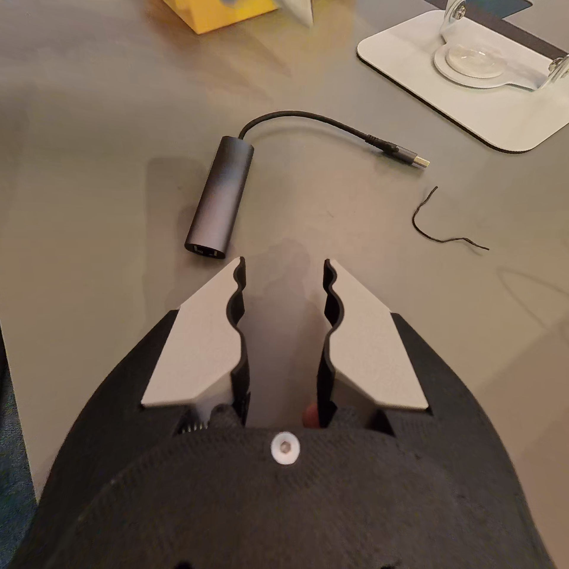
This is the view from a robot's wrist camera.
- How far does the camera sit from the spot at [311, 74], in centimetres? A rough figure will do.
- 27 centimetres
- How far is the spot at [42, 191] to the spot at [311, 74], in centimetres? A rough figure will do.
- 29 centimetres
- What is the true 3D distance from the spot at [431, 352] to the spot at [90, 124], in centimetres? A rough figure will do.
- 34 centimetres
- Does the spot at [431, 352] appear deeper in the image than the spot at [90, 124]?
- Nope
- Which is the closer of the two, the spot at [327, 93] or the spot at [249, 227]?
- The spot at [249, 227]
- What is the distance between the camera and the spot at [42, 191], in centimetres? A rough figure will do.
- 20 centimetres
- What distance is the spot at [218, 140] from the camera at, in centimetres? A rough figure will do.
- 23 centimetres
